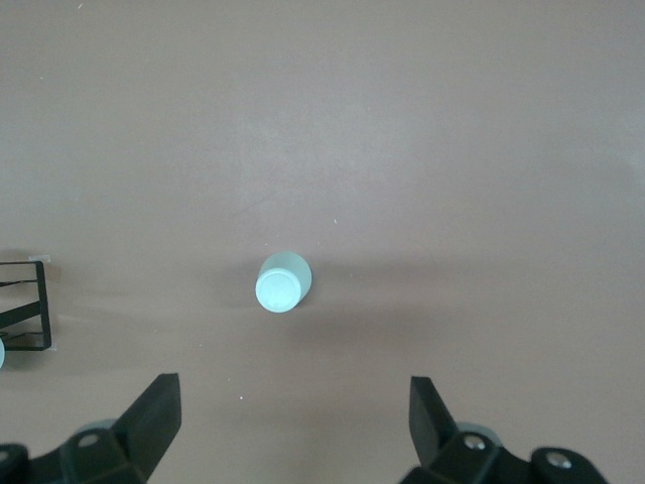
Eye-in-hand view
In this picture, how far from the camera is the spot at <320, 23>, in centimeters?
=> Looks like 52.0 cm.
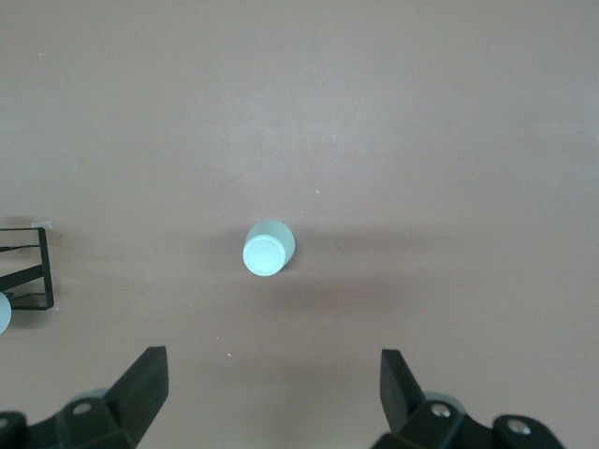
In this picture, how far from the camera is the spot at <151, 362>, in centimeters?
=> Looks like 13.4 cm.
